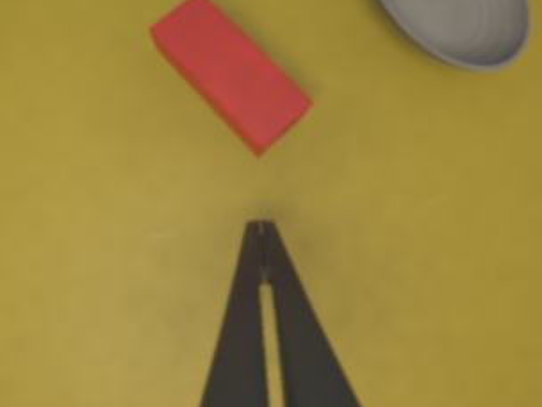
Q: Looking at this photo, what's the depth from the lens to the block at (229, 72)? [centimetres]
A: I'd estimate 17.3 cm.
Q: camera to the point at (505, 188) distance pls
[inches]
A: About 8.7 in.
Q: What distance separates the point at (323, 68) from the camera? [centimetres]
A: Maybe 20.8 cm.
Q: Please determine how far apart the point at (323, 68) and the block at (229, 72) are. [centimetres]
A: Estimated: 6.3 cm.
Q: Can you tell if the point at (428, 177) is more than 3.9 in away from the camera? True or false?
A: true
